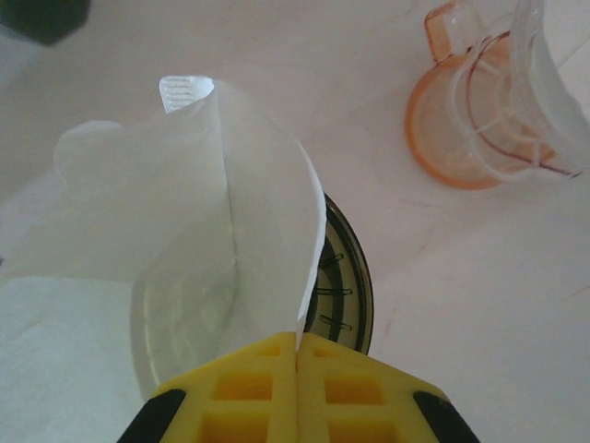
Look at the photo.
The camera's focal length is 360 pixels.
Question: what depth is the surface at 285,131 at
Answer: 297 mm

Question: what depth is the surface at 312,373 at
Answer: 70 mm

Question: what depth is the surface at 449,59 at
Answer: 264 mm

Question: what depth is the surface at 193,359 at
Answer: 257 mm

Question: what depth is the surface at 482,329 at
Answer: 300 mm

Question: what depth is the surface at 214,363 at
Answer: 74 mm

